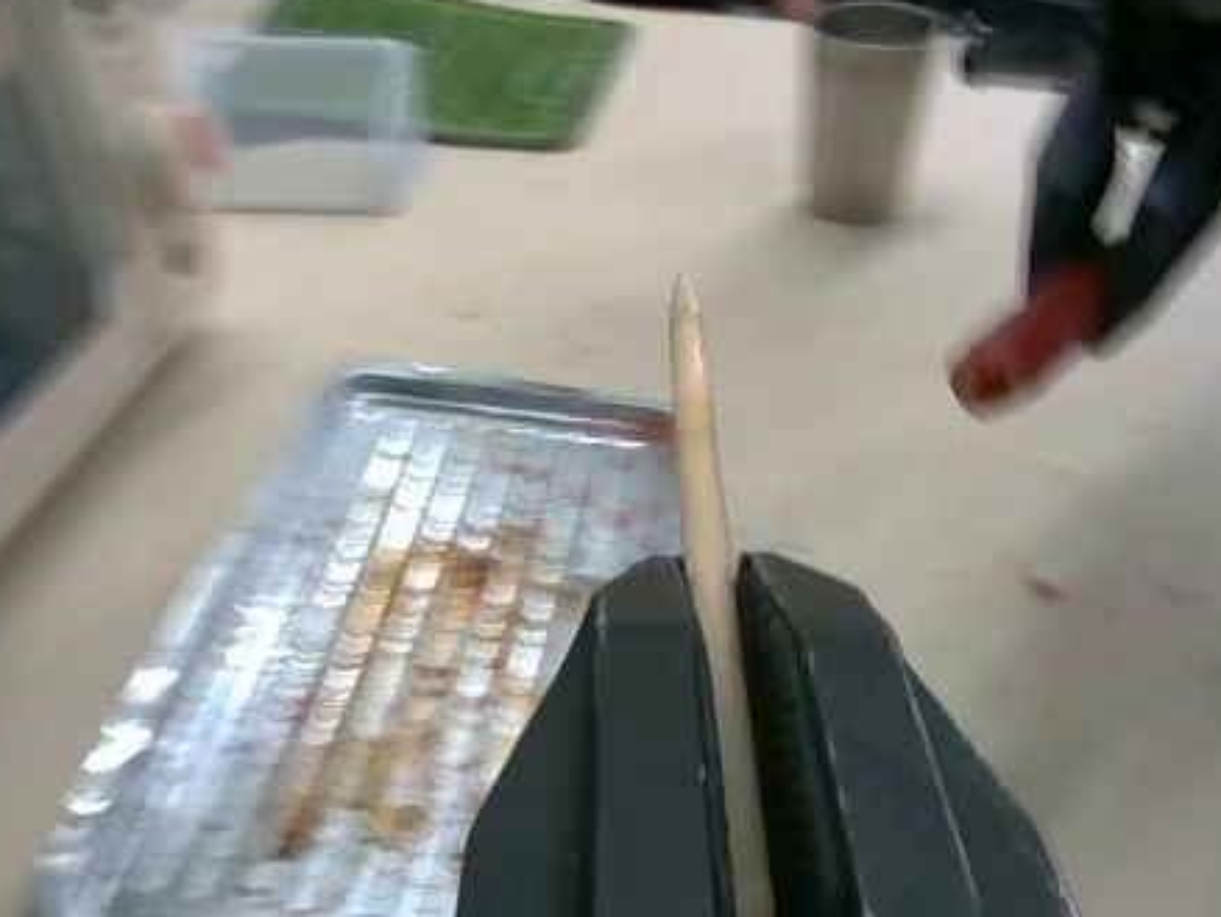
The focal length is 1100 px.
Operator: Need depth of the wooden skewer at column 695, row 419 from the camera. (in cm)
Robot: 13.0 centimeters
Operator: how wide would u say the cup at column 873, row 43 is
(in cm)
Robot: 5.0 centimeters
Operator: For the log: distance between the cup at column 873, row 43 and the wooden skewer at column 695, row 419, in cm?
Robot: 40.3 centimeters
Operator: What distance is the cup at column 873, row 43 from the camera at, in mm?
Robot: 468 millimeters
